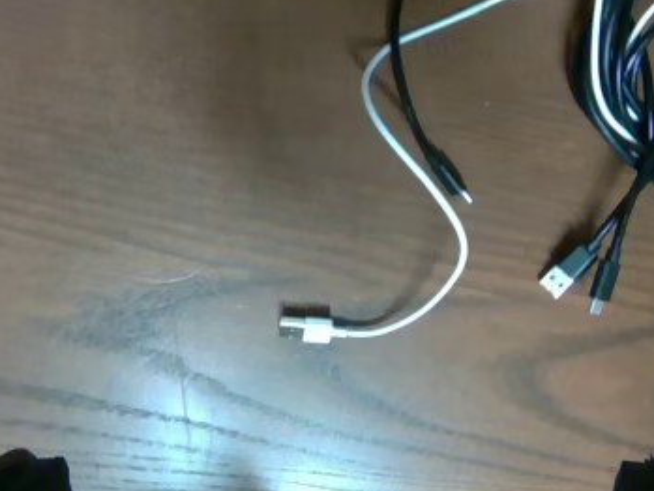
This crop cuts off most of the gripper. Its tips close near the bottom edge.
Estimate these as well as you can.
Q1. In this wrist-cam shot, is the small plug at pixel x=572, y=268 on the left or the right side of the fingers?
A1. Right

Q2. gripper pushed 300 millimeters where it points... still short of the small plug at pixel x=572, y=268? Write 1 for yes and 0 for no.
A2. 0

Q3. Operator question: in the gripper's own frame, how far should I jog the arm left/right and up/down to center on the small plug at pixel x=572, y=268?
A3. 116 millimeters to the right and 63 millimeters down

